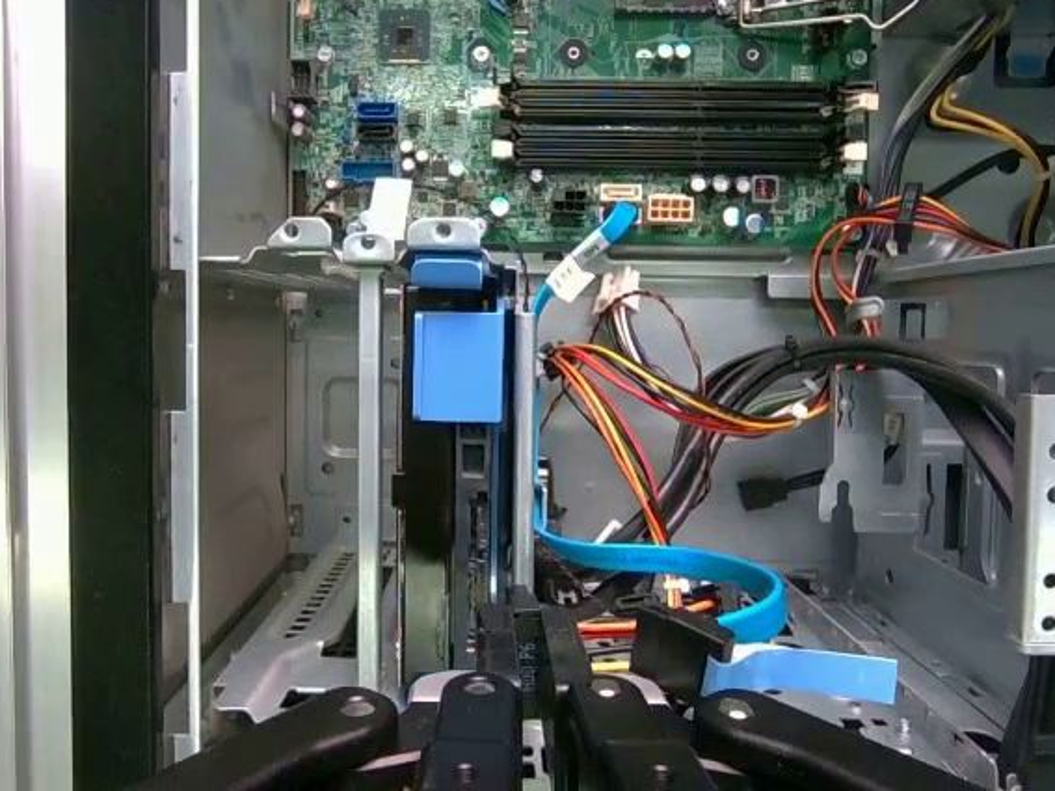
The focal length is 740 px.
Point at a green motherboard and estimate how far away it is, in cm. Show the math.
Location: (520, 93)
Opposite edges: (293, 73), (869, 73)
Size in the image = 869 - 293 = 576 px
Physical size: about 24.2 cm
Depth = focal length * physical size / size in the image = 740 * 24.2 / 576 = 31.1 cm
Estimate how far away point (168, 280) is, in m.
0.166
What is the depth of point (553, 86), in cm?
30.6
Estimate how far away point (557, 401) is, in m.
0.326
